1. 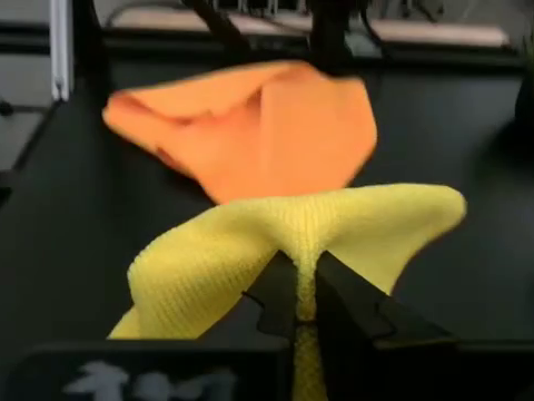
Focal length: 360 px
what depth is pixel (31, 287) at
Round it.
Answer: 0.27m
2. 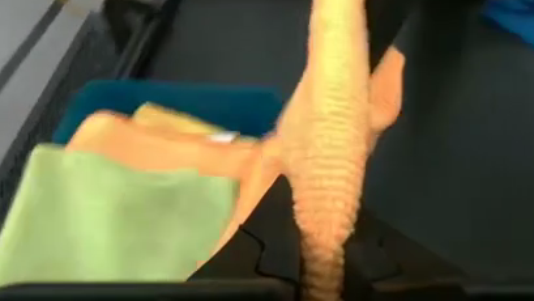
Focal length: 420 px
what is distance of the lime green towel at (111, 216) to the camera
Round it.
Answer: 0.30m
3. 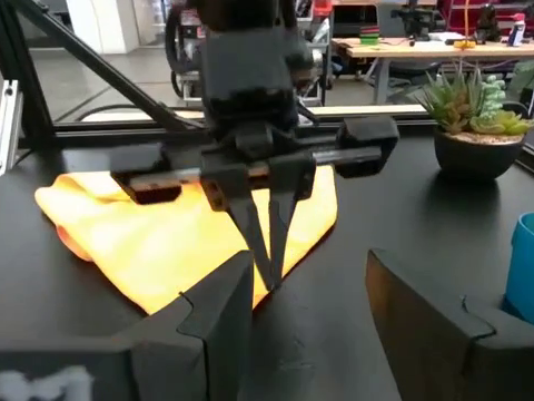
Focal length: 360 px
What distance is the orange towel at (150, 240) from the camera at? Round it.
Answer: 0.33m
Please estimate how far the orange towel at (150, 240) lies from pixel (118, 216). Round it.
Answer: 0.06m
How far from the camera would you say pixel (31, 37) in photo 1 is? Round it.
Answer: 0.51m
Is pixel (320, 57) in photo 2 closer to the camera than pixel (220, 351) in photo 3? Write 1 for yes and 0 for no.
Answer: 0
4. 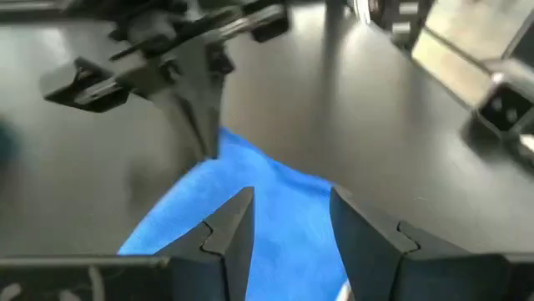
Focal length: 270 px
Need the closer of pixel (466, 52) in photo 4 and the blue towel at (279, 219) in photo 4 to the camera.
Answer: the blue towel at (279, 219) in photo 4
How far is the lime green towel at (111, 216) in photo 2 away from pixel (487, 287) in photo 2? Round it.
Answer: 0.30m
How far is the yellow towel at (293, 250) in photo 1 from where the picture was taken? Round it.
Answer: 0.10m
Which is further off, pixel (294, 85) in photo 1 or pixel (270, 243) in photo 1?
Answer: pixel (294, 85) in photo 1
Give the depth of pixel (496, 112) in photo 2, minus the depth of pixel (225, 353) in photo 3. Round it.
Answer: 0.32m
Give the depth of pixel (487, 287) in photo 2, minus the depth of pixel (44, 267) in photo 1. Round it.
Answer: -0.25m
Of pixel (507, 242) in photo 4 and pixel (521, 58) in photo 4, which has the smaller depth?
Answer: pixel (507, 242) in photo 4
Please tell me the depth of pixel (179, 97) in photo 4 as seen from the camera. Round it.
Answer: 0.19m
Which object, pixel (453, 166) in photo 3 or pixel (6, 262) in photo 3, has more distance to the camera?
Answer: pixel (453, 166) in photo 3
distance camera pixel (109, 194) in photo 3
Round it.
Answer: 0.39m
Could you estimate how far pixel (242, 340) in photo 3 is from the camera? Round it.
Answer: 0.09m
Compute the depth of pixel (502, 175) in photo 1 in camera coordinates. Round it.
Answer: 0.41m
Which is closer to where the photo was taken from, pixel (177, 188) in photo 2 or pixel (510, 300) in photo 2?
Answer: pixel (510, 300) in photo 2
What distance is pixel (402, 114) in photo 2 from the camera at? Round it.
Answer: 0.40m
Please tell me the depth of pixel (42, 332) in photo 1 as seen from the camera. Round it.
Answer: 0.25m
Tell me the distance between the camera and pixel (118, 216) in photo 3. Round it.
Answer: 0.37m
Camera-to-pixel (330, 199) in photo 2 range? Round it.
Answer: 0.08m
